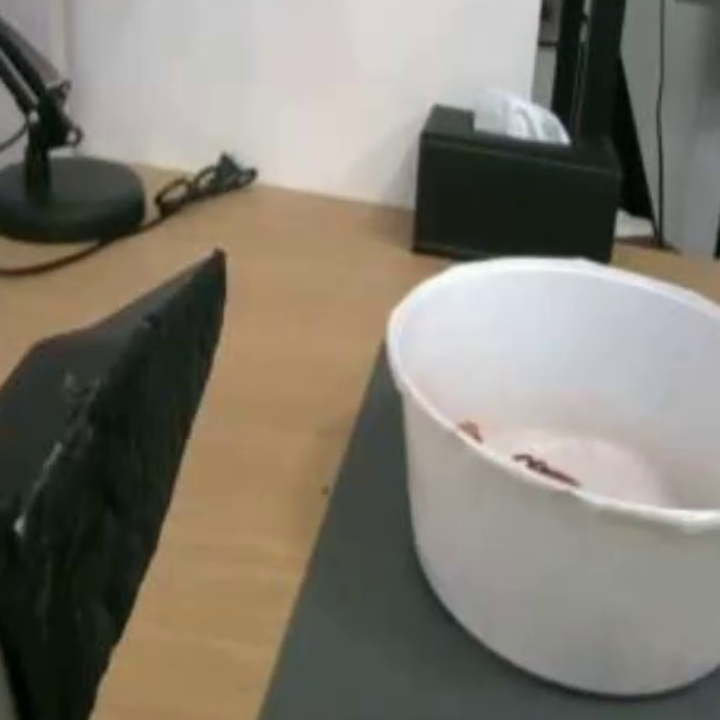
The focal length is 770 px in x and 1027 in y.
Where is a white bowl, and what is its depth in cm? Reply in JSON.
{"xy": [612, 582], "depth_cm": 31.5}
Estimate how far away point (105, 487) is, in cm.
9.4
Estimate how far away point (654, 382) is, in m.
0.484
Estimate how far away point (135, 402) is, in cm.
10.1
